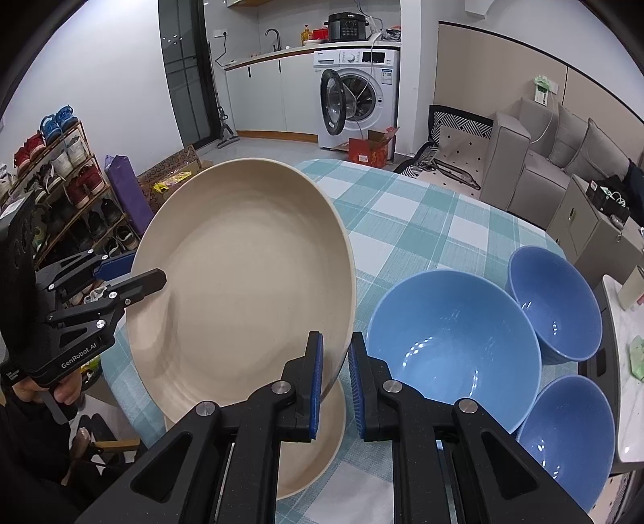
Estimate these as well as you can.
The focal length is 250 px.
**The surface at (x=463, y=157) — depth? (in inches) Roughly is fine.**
Approx. 66 inches

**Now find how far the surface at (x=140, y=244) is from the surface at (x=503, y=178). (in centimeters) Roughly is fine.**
Approx. 149 centimeters

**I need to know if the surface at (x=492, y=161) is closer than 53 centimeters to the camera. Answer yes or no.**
No

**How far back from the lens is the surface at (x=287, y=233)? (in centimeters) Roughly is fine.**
Approx. 16 centimeters

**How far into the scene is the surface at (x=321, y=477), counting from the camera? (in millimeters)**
Approx. 179 millimeters

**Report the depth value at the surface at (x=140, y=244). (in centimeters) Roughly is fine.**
Approx. 16 centimeters

